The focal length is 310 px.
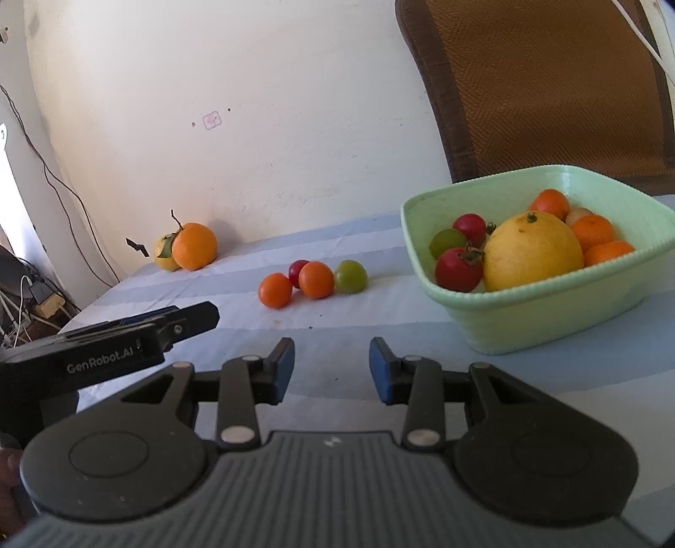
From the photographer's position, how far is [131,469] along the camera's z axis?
4.0cm

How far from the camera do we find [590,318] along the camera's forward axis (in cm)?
12.0

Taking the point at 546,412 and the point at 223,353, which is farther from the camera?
the point at 223,353

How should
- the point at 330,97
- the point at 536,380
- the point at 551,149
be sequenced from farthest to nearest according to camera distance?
the point at 330,97
the point at 551,149
the point at 536,380

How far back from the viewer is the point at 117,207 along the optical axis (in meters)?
0.59

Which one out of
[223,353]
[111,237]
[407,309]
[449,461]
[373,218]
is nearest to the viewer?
[449,461]

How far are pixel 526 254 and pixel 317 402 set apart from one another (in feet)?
0.44

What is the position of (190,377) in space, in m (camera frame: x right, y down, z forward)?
(-0.041, 0.030, 0.080)

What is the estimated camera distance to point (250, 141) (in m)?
0.43

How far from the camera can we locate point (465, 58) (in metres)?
0.27

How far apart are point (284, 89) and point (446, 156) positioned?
23.3 centimetres

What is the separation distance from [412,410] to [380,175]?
1.245ft

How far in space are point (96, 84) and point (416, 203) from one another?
0.68 metres

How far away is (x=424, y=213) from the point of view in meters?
0.25

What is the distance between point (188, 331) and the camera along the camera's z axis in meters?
0.17

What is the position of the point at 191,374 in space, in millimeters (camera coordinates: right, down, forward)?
(-41, 29, 80)

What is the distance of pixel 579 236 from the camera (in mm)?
156

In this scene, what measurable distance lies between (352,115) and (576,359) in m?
0.37

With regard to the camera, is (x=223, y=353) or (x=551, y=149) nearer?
(x=223, y=353)

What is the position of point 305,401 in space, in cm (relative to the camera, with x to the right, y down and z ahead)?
(-1.6, 7.4, 16.8)

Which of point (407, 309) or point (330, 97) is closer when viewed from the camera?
point (407, 309)

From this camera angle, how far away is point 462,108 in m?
0.31

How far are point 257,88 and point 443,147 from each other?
26.8cm
